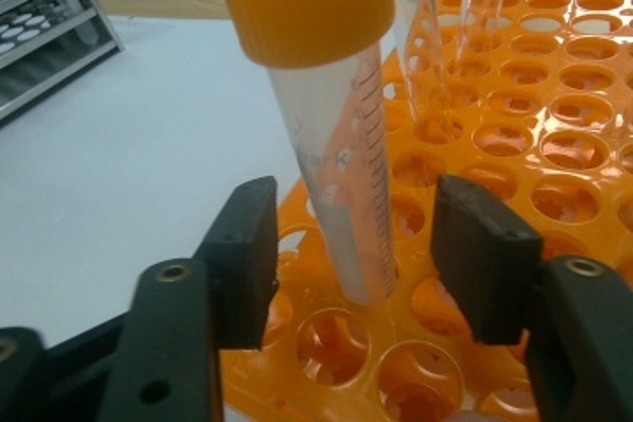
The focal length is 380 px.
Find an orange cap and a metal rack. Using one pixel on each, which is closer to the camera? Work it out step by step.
Orange cap: at (296, 32), depth ≈ 4.6 cm
Metal rack: at (27, 41), depth ≈ 30.8 cm
Depths: 4.6 < 30.8
Answer: orange cap
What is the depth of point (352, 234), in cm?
8.0
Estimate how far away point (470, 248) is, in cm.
7.8
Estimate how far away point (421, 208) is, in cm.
12.1
